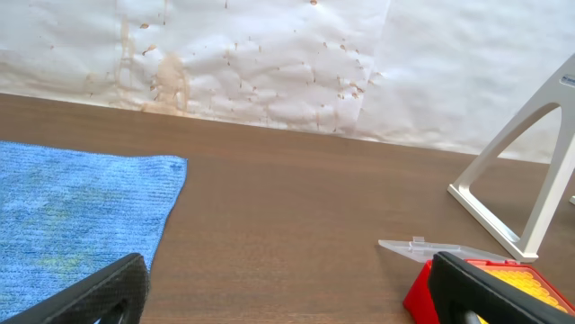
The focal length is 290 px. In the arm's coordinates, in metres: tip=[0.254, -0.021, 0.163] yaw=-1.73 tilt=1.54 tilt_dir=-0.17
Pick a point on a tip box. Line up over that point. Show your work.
Tip box: at (530, 284)
Going straight down, the gripper lands: below the image
Error right in the image ≈ 0.251 m
Error up in the image ≈ 0.132 m
Image right, in the arm's axes = (cos(yaw), sin(yaw)) = (cos(-1.73), sin(-1.73)) = (-0.159, -0.987)
Image up, in the arm's axes = (-sin(yaw), cos(yaw)) = (0.987, -0.159)
Move = error right × image right + error up × image up = 0.251 × (-0.159, -0.987) + 0.132 × (0.987, -0.159) = (0.090, -0.269) m
New position = tip + move = (0.254, -0.021) + (0.090, -0.269) = (0.344, -0.290) m
Length of the move = √(0.090² + (-0.269)²) = 0.284 m
Lined up before moving (within 0.02 m)? 0.284 ≥ 0.02, so no
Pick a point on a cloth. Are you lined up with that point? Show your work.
Cloth: at (73, 224)
Going straight down, the gripper lands: below the image
Error right in the image ≈ -0.200 m
Error up in the image ≈ 0.155 m
Image right, in the arm's axes = (cos(yaw), sin(yaw)) = (cos(-1.73), sin(-1.73)) = (-0.159, -0.987)
Image up, in the arm's axes = (-sin(yaw), cos(yaw)) = (0.987, -0.159)
Move = error right × image right + error up × image up = -0.200 × (-0.159, -0.987) + 0.155 × (0.987, -0.159) = (0.185, 0.173) m
New position = tip + move = (0.254, -0.021) + (0.185, 0.173) = (0.439, 0.152) m
Length of the move = √(0.185² + 0.173²) = 0.253 m
Lined up (within 0.02 m)? 0.253 ≥ 0.02, so no
